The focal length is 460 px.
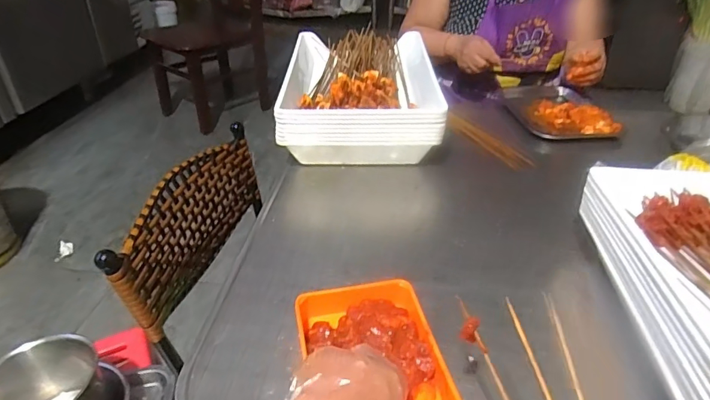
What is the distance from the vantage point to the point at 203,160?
737 mm

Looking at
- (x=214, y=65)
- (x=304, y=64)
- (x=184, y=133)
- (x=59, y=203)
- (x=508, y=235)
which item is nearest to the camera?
(x=508, y=235)

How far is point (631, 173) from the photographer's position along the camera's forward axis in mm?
552

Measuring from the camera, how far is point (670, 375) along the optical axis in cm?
36.9

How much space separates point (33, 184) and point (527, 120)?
1.77m

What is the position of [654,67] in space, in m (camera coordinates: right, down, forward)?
(1.418, -0.626, 2.175)

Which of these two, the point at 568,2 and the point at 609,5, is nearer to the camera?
the point at 568,2

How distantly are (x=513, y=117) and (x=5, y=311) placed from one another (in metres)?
1.37

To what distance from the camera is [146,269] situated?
0.59 metres

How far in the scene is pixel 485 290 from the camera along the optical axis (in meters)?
0.53

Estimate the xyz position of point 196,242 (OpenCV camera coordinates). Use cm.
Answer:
(-24.6, 6.6, 71.1)

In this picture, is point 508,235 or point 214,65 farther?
point 214,65

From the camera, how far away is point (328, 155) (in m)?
0.74

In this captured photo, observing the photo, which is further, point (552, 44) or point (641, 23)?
point (641, 23)

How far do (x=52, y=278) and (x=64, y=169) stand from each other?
2.310 feet

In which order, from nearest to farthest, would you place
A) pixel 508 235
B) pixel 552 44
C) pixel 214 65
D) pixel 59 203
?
pixel 508 235
pixel 552 44
pixel 59 203
pixel 214 65

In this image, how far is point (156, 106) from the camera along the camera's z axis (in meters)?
2.28

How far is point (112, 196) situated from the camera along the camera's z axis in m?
1.72

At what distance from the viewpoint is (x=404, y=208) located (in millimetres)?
654

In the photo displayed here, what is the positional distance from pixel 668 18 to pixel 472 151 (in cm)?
190.4

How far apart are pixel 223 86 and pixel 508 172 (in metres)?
1.90

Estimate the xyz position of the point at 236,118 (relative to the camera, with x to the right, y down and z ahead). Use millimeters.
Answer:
(-559, -386, 2168)

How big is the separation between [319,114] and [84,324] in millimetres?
959
